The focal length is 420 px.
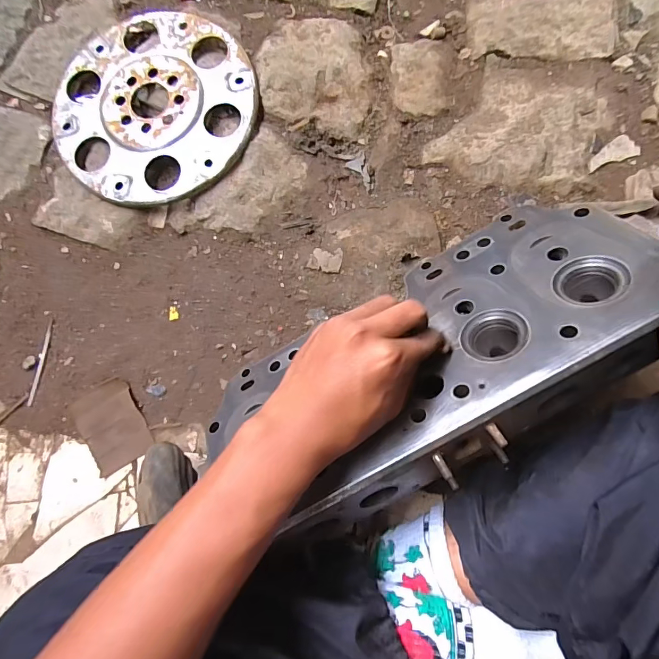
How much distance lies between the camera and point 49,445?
0.505 meters

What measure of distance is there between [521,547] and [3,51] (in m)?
0.821

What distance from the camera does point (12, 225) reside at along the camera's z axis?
53.7 centimetres

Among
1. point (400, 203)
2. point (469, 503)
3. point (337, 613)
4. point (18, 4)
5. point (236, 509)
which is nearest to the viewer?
point (236, 509)

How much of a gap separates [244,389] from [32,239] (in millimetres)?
361

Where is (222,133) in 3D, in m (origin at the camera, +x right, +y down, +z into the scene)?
(-0.134, -0.245, 0.525)

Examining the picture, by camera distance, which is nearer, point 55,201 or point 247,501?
point 247,501

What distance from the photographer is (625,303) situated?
0.977ft

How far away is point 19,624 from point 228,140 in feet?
1.658

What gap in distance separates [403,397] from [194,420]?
295 millimetres

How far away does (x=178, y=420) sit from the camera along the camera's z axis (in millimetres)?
493

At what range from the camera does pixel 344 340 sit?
0.908 ft

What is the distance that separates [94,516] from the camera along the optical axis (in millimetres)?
485

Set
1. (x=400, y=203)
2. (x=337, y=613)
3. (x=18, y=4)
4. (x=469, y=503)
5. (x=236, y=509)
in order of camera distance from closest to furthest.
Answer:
1. (x=236, y=509)
2. (x=337, y=613)
3. (x=469, y=503)
4. (x=400, y=203)
5. (x=18, y=4)

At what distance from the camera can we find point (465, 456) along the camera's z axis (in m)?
0.341

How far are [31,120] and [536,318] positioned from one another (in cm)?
65.0

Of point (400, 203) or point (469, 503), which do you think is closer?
point (469, 503)

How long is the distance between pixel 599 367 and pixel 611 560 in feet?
0.432

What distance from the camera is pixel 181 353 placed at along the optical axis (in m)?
0.509

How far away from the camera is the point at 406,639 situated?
1.128ft

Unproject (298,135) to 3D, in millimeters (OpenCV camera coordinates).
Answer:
(-39, -243, 527)

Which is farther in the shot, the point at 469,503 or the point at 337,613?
the point at 469,503

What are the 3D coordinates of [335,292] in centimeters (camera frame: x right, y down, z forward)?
(0.6, -4.3, 49.5)
